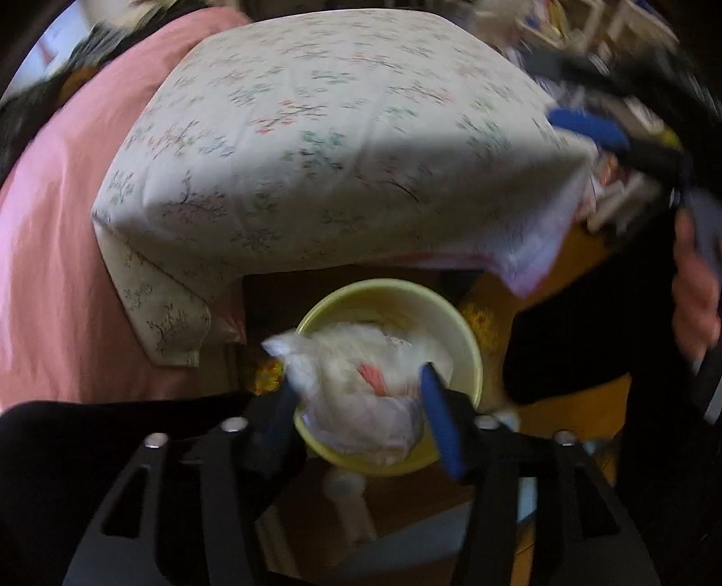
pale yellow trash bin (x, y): column 456, row 325
